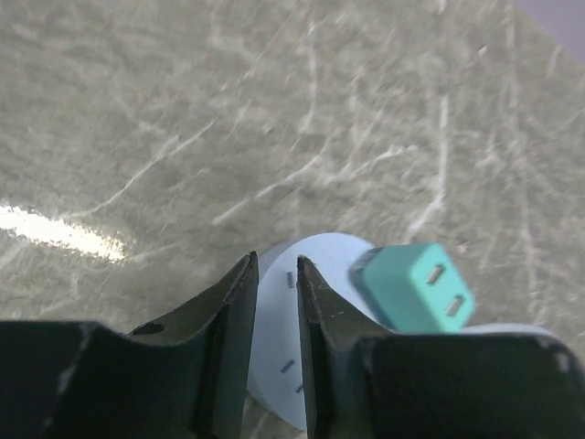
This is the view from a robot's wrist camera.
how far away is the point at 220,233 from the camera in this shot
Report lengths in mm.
The range from the camera to the point at 220,233 is 193 mm.
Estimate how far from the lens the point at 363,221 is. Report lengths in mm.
Looking through the camera, the point at 363,221 is about 238 mm away.
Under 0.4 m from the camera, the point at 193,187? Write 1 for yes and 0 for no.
1
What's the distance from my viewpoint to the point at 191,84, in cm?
The depth of the point at 191,84 is 19.8 cm.
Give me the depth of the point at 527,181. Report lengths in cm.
The distance from the camera to the point at 527,181 is 33.6 cm.
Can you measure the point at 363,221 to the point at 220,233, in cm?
The Euclidean distance from the point at 363,221 to the point at 220,233 measures 9.7 cm.
